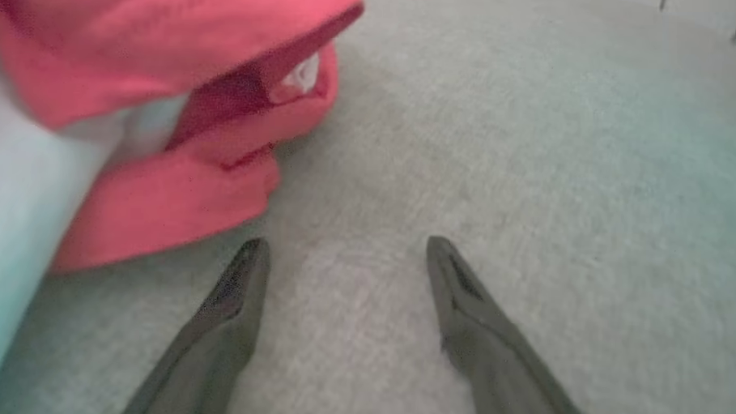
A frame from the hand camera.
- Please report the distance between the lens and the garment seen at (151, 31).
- 2.8 inches
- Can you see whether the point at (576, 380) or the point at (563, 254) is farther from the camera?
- The point at (563, 254)
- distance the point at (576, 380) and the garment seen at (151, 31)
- 4.4 inches
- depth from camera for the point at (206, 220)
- 3.6 inches
